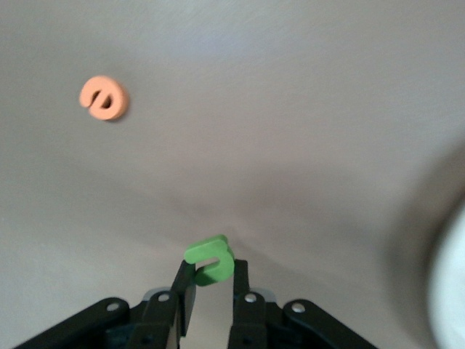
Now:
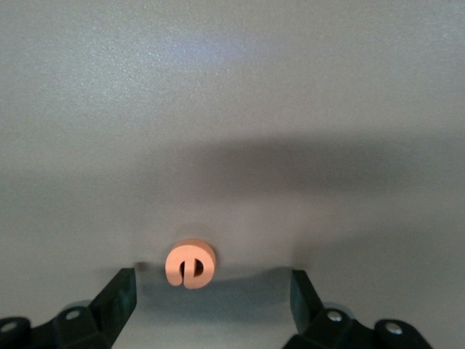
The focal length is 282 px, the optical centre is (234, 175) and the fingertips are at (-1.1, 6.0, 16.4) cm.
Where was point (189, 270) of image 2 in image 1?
[98, 100]
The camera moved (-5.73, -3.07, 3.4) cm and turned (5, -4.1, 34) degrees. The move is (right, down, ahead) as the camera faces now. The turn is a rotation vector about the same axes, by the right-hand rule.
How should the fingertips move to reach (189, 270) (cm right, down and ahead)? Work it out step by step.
In image 1: (98, 100)
Lens distortion: small
Corrected for the turn = (98, 100) rotated by (-5, 4.1, -34) degrees = (111, 205)
Parallax in x = 111 − 189 = -78 px
Pixels from centre = 111 − 234 = -123 px
Depth = (focal length × move right − pixels from centre × move ahead) / parallax = (282 × (-5.73) − (-123) × 3.4) / (-78) = (-1615.86 − (-418.2)) / (-78) = -1197.66 / (-78) = 15.4 cm
Right of the camera = (x − centre x) × depth / focal length = (189 − 234) × 15.4 / 282 = -2.5 cm
Down from the camera = (y − centre y) × depth / focal length = (270 − 175) × 15.4 / 282 = 5.2 cm
Offset = (right, down, depth) − fingertips = (-2.5, 5.2, 15.4) − (-1.1, 6.0, 16.4) = (-1.4, -0.8, -1.0) cm
Is that point where the fingertips would close? yes
